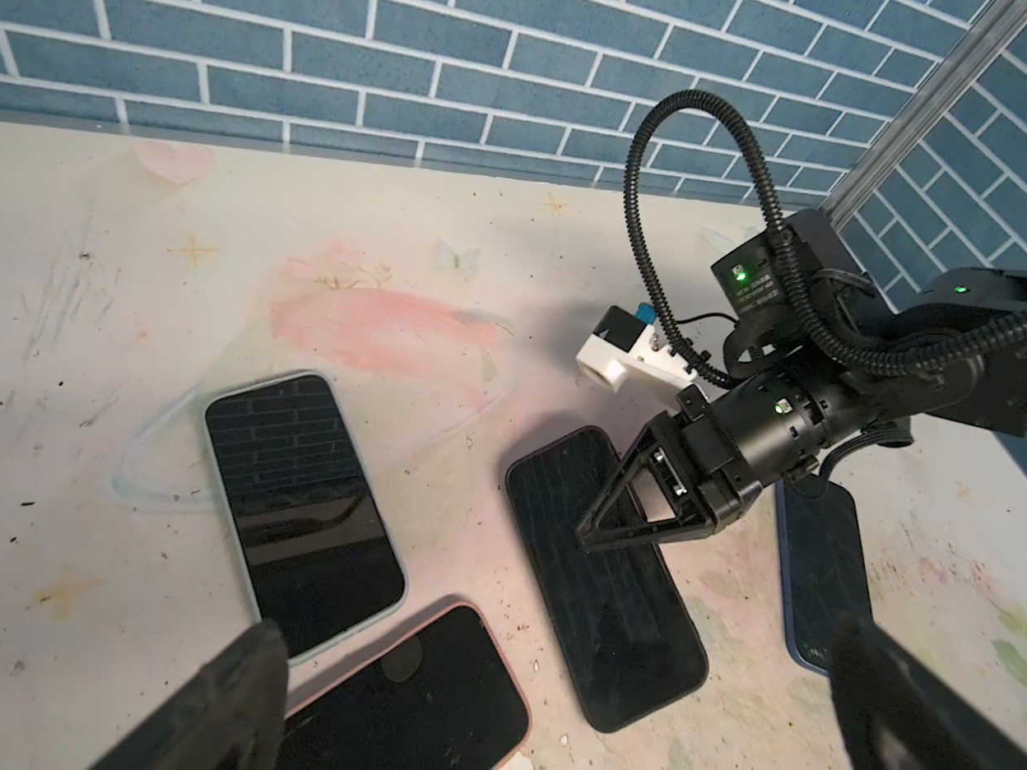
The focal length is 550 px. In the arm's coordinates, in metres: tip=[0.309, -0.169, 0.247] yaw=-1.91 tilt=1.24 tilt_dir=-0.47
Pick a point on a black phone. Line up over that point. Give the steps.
Black phone: pixel (824, 590)
Spot straight below the gripper: below the picture
Offset right in the picture: about 0.308 m
Offset up in the picture: about 0.116 m
Picture right, in the arm's axes = (cos(yaw), sin(yaw)) = (cos(-1.91), sin(-1.91)) = (-0.333, -0.943)
Picture up, in the arm's axes = (-sin(yaw), cos(yaw)) = (0.943, -0.333)
Move = offset right * picture right + offset up * picture up = 0.308 * (-0.333, -0.943) + 0.116 * (0.943, -0.333) = (0.007, -0.329) m
New position = tip + move = (0.309, -0.169) + (0.007, -0.329) = (0.316, -0.498) m
Length of the move = sqrt(0.007^2 + (-0.329)^2) = 0.329 m
Lined up before moving (within 0.02 m)? 0.329 >= 0.02, so no
